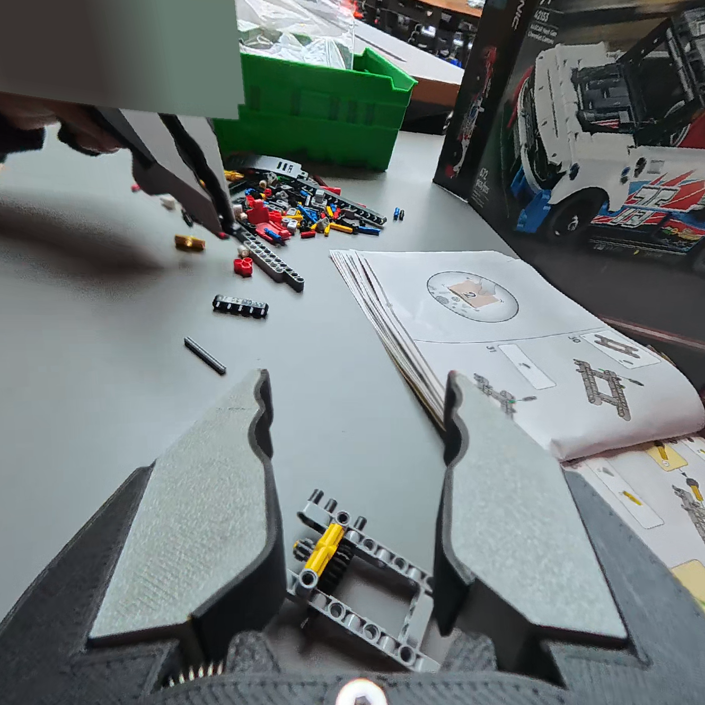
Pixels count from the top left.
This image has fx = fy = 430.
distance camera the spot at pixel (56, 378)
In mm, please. 246 millimeters
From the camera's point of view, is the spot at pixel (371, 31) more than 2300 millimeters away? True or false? false
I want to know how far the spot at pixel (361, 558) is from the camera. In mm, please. 182 millimeters
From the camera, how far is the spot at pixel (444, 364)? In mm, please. 302 millimeters
